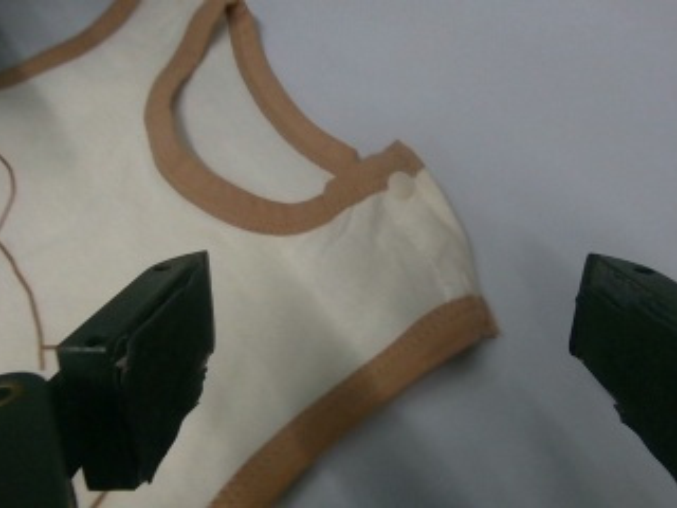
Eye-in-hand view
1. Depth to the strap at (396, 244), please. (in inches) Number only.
5.6
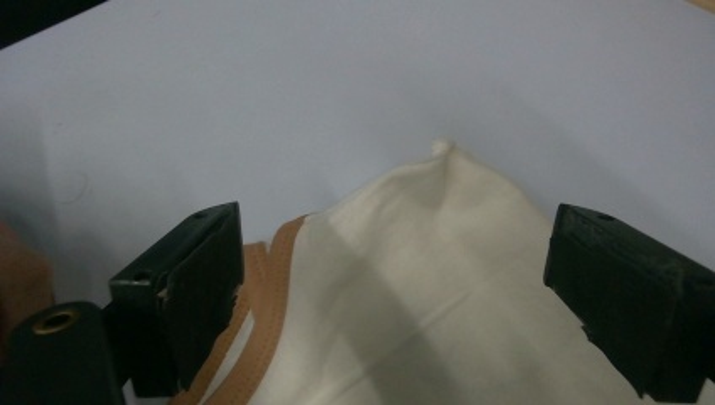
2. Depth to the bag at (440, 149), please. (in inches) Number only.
6.6
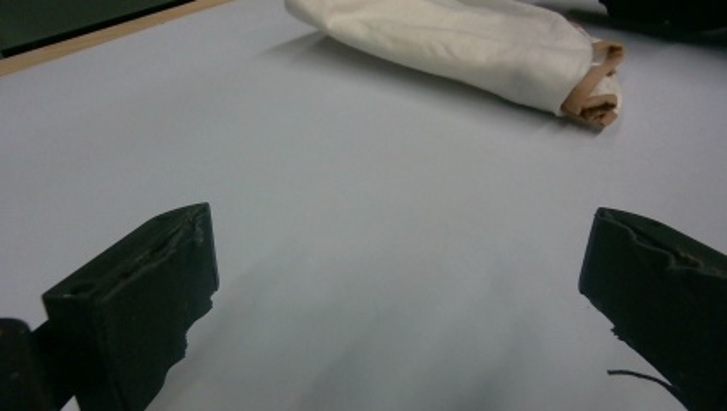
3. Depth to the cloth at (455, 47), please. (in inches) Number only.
9.2
